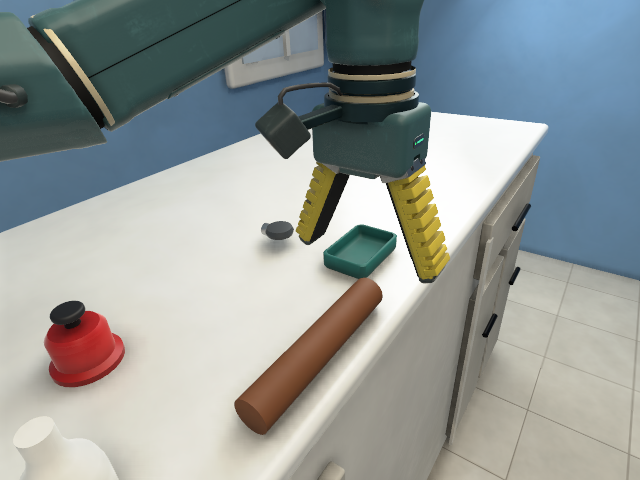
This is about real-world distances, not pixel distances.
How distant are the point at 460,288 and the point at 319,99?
189.4 centimetres

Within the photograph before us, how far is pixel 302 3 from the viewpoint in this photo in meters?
0.290

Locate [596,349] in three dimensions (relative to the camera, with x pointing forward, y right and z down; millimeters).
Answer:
(1712, 1139, 451)

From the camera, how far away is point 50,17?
217mm

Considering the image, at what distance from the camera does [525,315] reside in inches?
75.08

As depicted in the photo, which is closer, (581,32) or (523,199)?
(523,199)

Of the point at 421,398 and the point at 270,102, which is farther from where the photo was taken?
the point at 270,102

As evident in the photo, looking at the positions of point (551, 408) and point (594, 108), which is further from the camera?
point (594, 108)

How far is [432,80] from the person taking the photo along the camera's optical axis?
2252mm

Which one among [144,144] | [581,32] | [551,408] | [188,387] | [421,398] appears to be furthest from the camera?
[581,32]

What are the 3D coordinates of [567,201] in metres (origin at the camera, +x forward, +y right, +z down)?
(2.128, 1.267, -0.197)

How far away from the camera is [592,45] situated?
1.798 meters

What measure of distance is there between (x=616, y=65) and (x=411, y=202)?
203.0cm

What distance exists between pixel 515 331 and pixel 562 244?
0.717 metres

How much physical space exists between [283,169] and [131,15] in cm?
83.9

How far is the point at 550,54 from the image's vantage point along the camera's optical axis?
1.898 m

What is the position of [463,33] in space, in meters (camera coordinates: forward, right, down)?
(2.065, 0.713, -1.026)

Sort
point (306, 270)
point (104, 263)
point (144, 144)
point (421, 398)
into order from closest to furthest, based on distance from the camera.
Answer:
point (306, 270), point (104, 263), point (421, 398), point (144, 144)

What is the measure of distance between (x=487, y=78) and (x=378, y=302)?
1931mm

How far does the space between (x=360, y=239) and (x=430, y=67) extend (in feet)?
6.007

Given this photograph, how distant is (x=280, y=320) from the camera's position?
0.568 m

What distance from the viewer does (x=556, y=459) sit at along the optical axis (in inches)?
52.02

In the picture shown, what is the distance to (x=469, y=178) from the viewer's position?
0.969m
